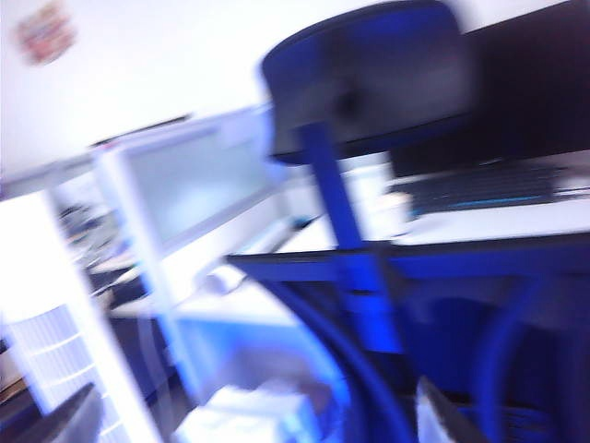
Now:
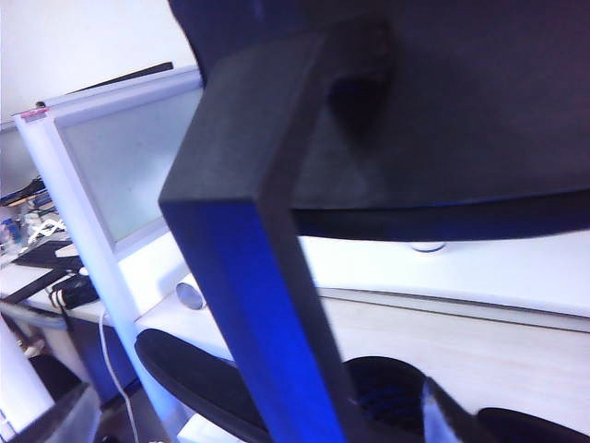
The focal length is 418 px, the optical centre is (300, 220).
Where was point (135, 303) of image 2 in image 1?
[173, 295]
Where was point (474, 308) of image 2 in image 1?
hidden
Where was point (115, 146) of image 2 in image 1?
[162, 171]
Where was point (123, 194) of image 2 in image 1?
[168, 208]
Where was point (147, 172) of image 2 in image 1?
[184, 192]
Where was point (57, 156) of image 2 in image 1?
[126, 176]
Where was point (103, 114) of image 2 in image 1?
[155, 148]
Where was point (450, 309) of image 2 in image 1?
hidden
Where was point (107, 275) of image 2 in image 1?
[157, 269]
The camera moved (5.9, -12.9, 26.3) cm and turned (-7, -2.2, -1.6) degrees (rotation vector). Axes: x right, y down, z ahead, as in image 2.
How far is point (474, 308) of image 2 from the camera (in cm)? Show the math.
Same point in image 1: hidden, so can't triangulate
Estimated depth ≈ 62.9 cm
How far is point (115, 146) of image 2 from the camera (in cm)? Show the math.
Same point in image 1: (162, 171)
Lens distortion: small
Without the rotation = (162, 171) rotated by (7, 2.2, 1.6) degrees = (179, 115)
Parallax in x = 179 - 115 = 64 px
Pixels from centre = 179 - 300 = -121 px
Depth = (focal length * move right - pixels from centre * move ahead) / parallax = (418 * 5.9 - (-121) * 26.3) / 64 = (2466.2 - (-3182.3)) / 64 = 5648.5 / 64 = 88.3 cm
